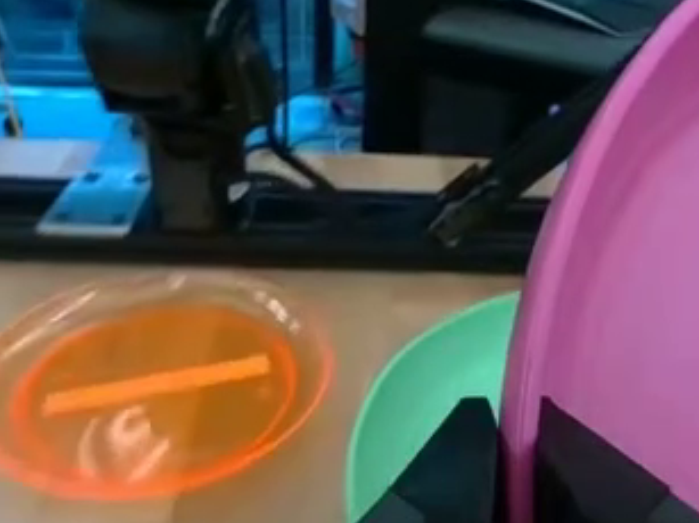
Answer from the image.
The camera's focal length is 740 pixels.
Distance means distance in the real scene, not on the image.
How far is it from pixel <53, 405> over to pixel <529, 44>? about 530 millimetres
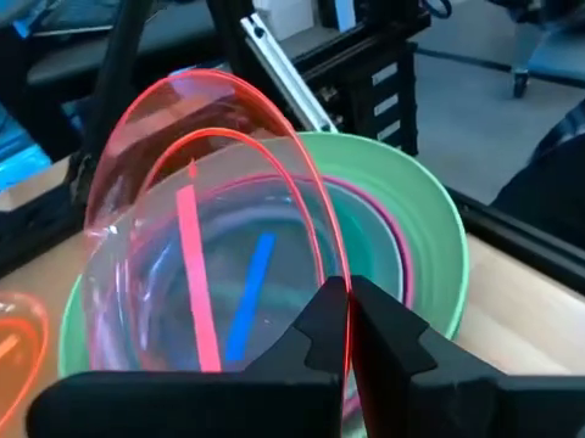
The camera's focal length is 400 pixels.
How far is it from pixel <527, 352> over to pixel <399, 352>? about 186 millimetres
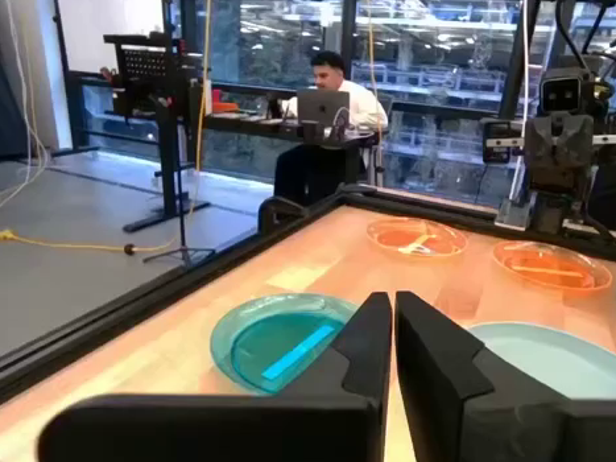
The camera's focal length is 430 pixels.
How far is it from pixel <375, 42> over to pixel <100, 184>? about 2468 millimetres
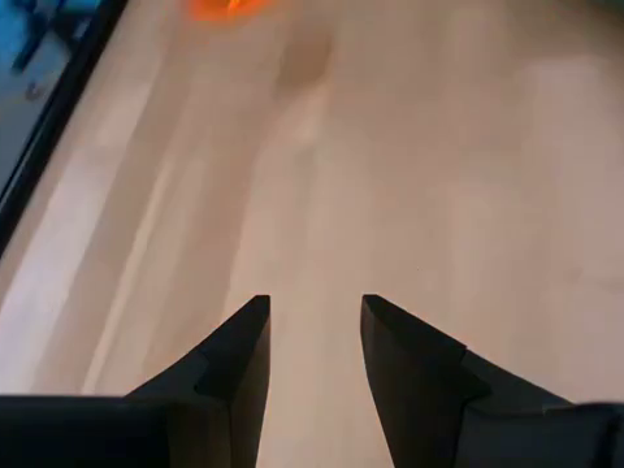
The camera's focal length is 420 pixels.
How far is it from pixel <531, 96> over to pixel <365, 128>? about 109 millimetres
